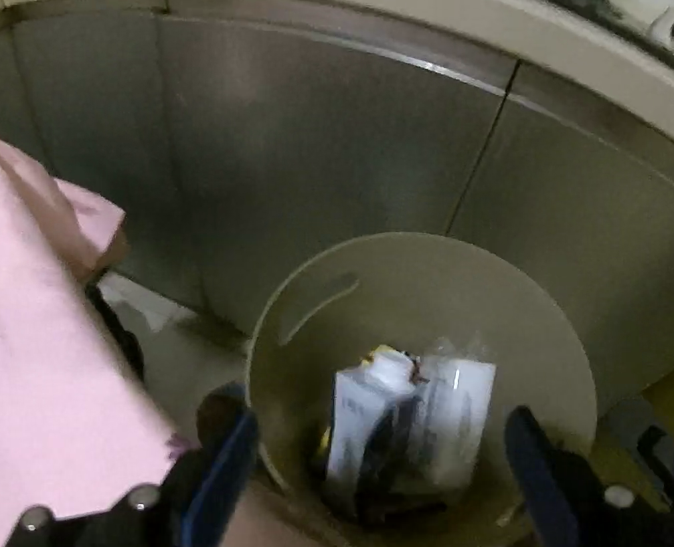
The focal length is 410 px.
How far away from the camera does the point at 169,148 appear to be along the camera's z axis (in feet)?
1.508

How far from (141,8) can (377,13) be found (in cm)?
26.0

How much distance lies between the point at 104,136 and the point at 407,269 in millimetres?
485

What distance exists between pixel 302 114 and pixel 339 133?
0.039m

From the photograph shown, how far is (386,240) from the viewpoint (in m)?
0.260

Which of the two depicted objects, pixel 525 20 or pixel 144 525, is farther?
pixel 525 20

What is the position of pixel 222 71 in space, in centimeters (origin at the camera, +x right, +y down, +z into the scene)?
(-11.3, -19.5, 35.3)

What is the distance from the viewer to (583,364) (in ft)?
0.661

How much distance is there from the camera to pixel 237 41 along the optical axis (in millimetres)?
324

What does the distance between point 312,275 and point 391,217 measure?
0.566 ft

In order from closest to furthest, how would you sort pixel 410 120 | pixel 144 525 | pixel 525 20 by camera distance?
pixel 144 525
pixel 525 20
pixel 410 120

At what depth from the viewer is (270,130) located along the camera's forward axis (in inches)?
15.01

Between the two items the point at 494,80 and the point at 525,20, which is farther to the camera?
the point at 494,80

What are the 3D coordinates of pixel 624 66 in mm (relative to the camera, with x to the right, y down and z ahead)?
(182, -144, 197)

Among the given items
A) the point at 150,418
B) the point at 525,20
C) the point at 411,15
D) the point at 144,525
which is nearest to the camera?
the point at 144,525

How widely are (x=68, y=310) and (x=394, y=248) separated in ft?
0.653

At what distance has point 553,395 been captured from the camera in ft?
0.693

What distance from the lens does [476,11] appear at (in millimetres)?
223

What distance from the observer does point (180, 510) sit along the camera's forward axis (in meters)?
0.070

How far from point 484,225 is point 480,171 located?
55 mm

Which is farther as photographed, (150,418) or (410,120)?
(410,120)

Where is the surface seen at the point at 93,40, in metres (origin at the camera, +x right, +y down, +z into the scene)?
(-0.305, -0.292, 0.381)

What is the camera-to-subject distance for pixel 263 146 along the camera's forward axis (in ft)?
1.304
